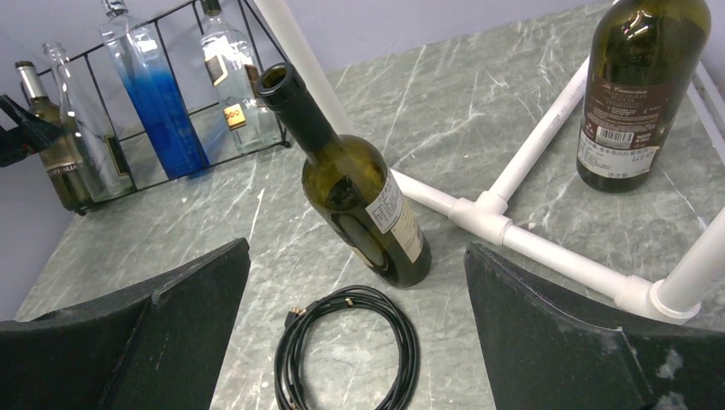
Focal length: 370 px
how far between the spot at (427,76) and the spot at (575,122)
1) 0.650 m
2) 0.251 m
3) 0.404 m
2) 0.251 m
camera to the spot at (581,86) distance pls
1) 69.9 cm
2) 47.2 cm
2) 47.2 cm
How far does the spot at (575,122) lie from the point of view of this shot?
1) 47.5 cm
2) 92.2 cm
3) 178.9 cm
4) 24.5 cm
1) 47.5 cm
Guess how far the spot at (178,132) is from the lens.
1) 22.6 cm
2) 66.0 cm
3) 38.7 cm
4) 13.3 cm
2) 66.0 cm
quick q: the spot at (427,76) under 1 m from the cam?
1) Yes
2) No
1) Yes
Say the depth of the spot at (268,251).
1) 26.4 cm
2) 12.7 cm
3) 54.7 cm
3) 54.7 cm
